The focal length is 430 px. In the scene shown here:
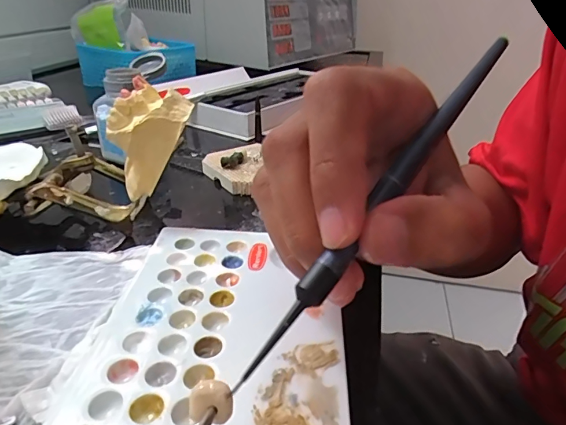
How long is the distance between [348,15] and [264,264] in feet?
2.560

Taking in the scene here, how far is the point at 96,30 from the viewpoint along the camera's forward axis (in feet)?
1.927

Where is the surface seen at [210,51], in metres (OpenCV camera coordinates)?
(-0.125, -0.279, 0.749)

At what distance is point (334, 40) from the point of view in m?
0.823

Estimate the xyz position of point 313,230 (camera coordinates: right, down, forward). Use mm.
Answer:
(9, 5, 127)

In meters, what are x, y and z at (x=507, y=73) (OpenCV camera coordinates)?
(0.551, -0.341, 1.060)

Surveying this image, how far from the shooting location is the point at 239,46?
0.790 metres

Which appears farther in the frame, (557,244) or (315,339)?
(557,244)

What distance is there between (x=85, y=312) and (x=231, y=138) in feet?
0.813

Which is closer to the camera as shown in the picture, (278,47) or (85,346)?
(85,346)

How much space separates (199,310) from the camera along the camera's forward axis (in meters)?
0.177

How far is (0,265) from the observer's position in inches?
8.51

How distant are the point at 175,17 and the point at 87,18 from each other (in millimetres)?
190

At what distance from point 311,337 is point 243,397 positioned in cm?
3.7

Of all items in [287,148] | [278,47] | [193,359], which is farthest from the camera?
[278,47]

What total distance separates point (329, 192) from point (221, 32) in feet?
2.350

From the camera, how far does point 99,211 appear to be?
237 millimetres

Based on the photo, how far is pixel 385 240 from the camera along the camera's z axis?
4.76 inches

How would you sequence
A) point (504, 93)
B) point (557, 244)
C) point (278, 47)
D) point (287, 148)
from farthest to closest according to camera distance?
point (504, 93), point (278, 47), point (557, 244), point (287, 148)

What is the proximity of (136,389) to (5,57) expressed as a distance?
79.7 cm

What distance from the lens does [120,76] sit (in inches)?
12.64

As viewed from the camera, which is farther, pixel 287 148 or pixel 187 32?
pixel 187 32

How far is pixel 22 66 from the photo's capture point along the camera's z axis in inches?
27.98
